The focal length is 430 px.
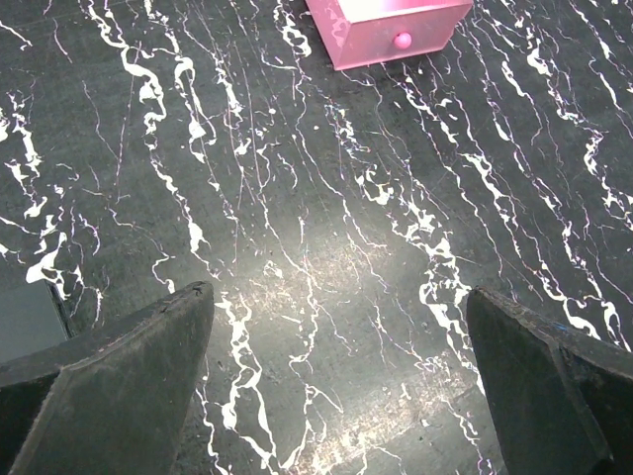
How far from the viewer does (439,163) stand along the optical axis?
474 mm

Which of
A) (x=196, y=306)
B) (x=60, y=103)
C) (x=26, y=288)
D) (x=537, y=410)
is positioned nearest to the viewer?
(x=537, y=410)

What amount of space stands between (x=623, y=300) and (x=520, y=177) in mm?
184

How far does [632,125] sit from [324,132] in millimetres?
426

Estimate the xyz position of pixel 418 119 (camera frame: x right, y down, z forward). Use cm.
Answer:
(11.8, -13.6, 48.6)

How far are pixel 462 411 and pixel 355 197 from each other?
0.773 ft

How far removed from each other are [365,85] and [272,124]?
0.120 m

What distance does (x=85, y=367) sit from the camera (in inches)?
3.16

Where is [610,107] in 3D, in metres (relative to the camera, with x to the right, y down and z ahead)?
(0.396, -0.175, 0.545)

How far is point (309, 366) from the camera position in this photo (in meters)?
0.389

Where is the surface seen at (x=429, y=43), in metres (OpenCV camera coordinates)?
(0.133, -0.228, 0.494)

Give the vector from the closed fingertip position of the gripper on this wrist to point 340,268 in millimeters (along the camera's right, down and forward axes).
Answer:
(17, 11, 271)

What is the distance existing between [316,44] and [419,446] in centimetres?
43.7

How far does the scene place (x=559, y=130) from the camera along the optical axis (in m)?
0.518

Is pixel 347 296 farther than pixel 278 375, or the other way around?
pixel 347 296

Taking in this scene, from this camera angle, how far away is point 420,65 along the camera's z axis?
0.508 meters

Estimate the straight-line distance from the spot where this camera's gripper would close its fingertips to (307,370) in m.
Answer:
0.260

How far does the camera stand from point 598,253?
477 mm

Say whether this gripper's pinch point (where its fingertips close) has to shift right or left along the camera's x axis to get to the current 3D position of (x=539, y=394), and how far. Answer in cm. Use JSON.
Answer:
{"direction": "right", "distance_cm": 4.2}

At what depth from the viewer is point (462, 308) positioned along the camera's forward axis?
16.91 inches

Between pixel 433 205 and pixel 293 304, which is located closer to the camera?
pixel 293 304

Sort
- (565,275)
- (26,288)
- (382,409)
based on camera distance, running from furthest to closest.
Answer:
(565,275) → (382,409) → (26,288)

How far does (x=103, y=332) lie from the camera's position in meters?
0.100

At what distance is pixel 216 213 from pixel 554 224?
377 millimetres

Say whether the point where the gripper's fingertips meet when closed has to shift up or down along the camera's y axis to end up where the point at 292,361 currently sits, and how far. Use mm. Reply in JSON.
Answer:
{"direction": "down", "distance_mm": 93}

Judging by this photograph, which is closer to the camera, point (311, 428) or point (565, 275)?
point (311, 428)

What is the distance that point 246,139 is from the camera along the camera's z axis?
0.442 metres
